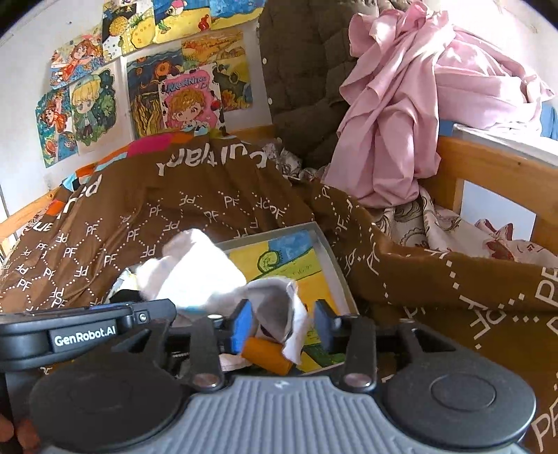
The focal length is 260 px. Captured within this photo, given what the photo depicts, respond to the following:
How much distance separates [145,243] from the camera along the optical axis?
474mm

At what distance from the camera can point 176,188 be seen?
52.8cm

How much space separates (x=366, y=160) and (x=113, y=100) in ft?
3.537

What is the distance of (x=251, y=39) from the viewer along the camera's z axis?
81.6cm

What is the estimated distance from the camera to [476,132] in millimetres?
265

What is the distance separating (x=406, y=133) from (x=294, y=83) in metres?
0.447

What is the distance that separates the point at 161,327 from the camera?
8.2 centimetres

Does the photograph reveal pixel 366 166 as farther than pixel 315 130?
No

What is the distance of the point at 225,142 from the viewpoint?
1.961ft

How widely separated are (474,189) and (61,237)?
0.833m

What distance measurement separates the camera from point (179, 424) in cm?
4.0

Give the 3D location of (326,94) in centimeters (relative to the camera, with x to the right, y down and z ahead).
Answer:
(10.2, -34.1, 51.8)

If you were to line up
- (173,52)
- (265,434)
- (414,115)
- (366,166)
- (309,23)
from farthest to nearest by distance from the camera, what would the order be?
(173,52) → (309,23) → (366,166) → (414,115) → (265,434)

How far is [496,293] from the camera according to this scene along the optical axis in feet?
0.454

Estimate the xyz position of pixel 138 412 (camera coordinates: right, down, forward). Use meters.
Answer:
(-0.031, 0.036, 0.040)

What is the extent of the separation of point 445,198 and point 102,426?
1.401 ft

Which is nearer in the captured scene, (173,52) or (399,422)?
(399,422)

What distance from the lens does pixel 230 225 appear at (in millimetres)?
457

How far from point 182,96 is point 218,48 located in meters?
0.253

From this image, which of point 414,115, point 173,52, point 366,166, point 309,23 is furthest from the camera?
point 173,52

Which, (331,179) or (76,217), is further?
(76,217)

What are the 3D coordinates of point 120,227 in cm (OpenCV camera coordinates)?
(-34.8, -3.3, 47.9)

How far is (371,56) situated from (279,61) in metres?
0.360
